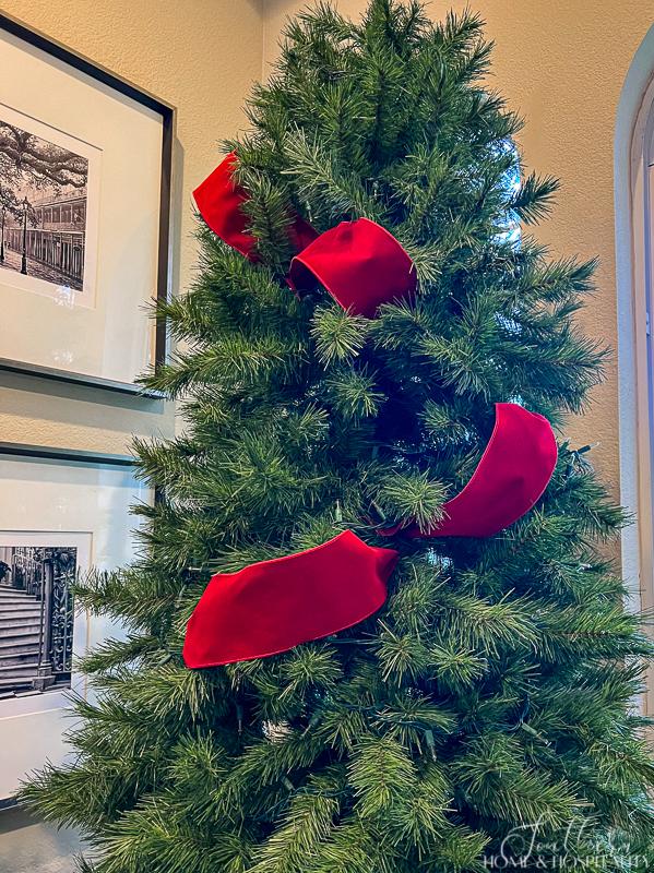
Is the spot at (447, 189) farther from the camera than the spot at (378, 749), or is it the other way around?
Answer:
The spot at (447, 189)
what depth is the red velvet ribbon at (320, 256) at
Use feet.
Answer:
4.4 feet
What is the true 3D distance from the spot at (375, 118) to the red velvet ribbon at (320, 256)? Use feet.
Answer:
0.8 feet
Report the point-to-point distance between the spot at (447, 189) and the spot at (378, 749). Use feet.
Answer:
2.4 feet
Is the spot at (375, 118) nearer than 7 feet to the camera or not? Write 1 for yes and 0 for no.
Answer:
1
